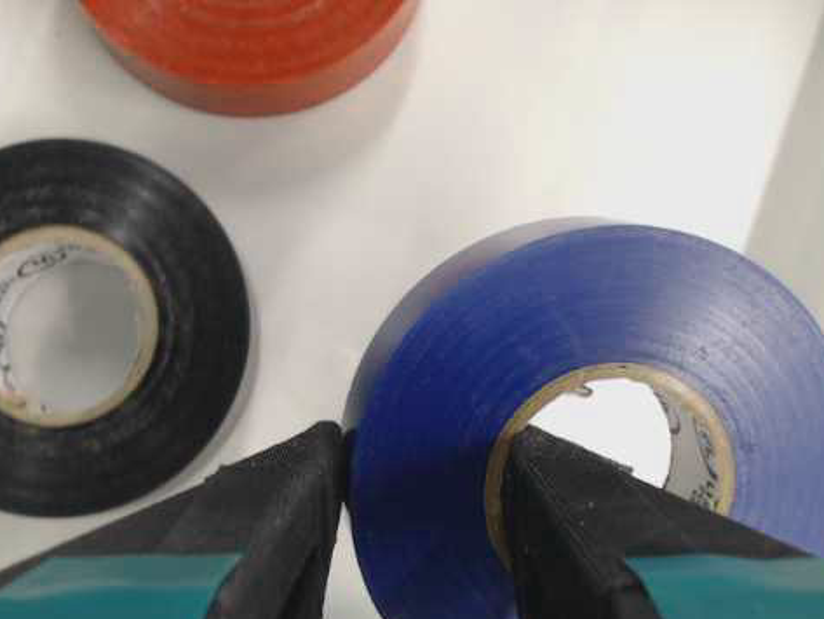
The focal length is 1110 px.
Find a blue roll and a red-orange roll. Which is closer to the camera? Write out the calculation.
Blue roll: at (629, 283), depth: about 13.1 cm
Red-orange roll: at (222, 56), depth: about 20.5 cm
Depths: 13.1 < 20.5
Closer to the camera: blue roll
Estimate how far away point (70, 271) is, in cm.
21.3
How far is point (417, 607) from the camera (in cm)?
13.8
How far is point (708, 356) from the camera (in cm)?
13.3
